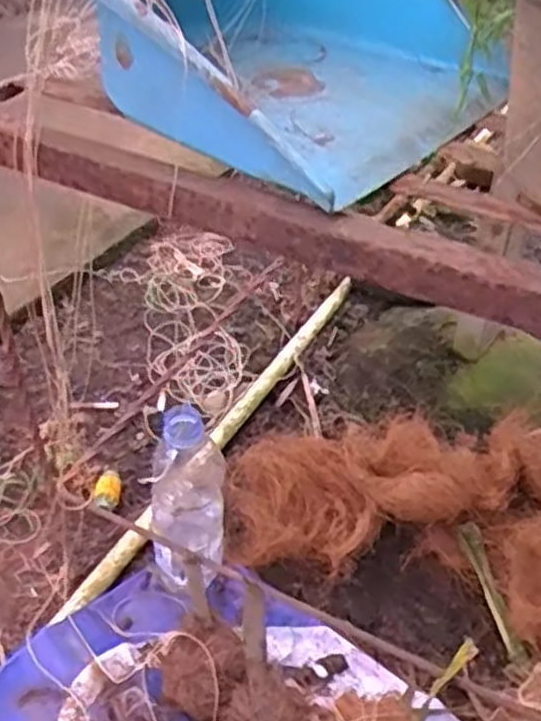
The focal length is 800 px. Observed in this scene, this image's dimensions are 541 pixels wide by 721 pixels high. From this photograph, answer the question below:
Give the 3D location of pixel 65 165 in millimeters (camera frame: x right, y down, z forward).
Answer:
(-116, -109, 464)

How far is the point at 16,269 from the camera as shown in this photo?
1163mm

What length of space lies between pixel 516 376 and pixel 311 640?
0.429 meters

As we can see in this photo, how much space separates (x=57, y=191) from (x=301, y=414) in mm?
480

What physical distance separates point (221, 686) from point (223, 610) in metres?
0.132

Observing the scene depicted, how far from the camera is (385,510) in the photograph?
31.36 inches

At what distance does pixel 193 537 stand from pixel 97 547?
0.139 metres

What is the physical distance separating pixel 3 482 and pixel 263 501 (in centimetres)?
31.0

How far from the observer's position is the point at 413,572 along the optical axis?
2.634 ft

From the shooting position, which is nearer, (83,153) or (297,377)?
(83,153)

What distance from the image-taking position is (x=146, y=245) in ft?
4.207

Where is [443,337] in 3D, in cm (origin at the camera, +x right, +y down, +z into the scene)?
(22.0, -2.7, 102.2)

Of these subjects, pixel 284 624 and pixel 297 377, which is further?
pixel 297 377

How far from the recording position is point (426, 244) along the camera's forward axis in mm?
394

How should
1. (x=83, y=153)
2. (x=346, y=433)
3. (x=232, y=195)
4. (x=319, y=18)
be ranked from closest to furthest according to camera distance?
(x=232, y=195)
(x=83, y=153)
(x=319, y=18)
(x=346, y=433)

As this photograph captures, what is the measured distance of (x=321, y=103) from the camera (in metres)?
0.511

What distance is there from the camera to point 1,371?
3.411 feet

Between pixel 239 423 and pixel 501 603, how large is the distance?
371 mm

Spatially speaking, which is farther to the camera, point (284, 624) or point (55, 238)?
point (55, 238)

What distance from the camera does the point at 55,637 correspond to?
0.711 metres

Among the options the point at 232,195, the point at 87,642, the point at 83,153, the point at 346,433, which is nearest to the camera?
the point at 232,195

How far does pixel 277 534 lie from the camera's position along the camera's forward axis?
2.615 feet

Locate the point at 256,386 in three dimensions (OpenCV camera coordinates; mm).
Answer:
(-18, 34, 1012)
